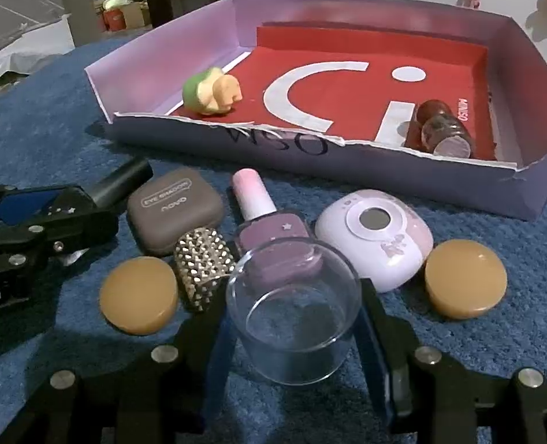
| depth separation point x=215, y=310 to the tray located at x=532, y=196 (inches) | 1.9 |
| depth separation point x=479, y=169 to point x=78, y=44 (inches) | 71.0 |
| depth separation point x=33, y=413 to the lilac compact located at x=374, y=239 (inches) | 3.4 |
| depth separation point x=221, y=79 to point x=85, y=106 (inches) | 3.5 |
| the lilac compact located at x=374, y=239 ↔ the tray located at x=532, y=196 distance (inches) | 3.8 |
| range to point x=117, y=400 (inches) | 2.8 |
